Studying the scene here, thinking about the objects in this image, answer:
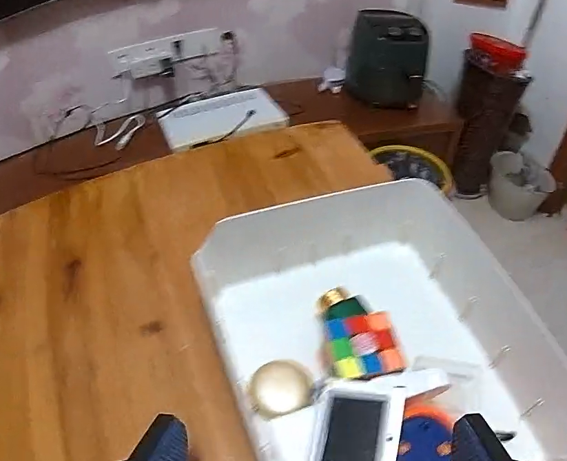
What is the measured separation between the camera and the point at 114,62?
1.15 metres

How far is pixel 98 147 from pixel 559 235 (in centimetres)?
171.7

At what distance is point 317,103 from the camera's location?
1.33 metres

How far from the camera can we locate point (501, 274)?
332 millimetres

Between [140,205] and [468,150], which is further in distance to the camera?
[468,150]

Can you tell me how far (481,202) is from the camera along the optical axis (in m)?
1.58

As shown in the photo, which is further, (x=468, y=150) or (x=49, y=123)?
(x=468, y=150)

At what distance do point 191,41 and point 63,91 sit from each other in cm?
41.7

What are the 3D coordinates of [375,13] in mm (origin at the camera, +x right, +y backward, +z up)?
(272, -1203, 703)

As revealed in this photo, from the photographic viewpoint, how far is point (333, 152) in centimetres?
60.2

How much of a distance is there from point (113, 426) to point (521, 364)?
36.6 cm

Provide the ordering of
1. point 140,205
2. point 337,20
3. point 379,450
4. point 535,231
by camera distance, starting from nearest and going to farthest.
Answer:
point 379,450
point 140,205
point 337,20
point 535,231

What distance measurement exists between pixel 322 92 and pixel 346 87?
8.3 cm

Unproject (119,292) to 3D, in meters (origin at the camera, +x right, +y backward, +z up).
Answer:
(-0.176, -0.426, -0.061)

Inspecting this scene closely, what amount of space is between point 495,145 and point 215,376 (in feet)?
4.69

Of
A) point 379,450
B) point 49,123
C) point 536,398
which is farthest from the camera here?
point 49,123

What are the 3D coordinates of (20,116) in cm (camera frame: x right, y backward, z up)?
(-81.8, -111.3, 39.2)

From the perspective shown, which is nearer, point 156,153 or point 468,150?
point 156,153

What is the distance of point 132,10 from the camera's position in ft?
3.50

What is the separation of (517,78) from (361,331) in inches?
49.35

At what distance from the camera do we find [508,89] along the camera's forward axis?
1.22 meters

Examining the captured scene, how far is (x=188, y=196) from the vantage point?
0.54 metres

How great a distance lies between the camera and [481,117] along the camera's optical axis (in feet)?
4.35
